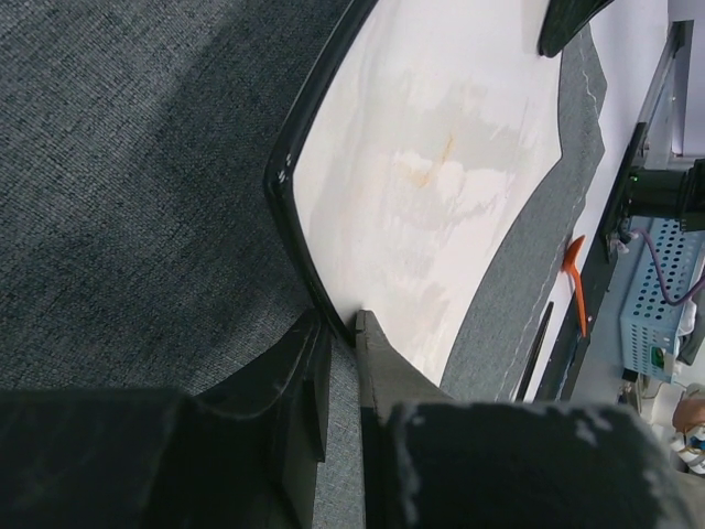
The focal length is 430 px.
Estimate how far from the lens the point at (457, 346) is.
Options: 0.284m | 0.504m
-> 0.284m
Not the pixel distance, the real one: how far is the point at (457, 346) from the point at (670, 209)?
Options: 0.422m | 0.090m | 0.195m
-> 0.422m
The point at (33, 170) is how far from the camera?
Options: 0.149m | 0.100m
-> 0.100m
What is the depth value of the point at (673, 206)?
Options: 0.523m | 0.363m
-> 0.523m
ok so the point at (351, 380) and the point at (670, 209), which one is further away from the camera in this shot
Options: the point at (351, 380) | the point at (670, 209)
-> the point at (670, 209)
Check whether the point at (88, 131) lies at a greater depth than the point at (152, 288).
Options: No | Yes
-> No
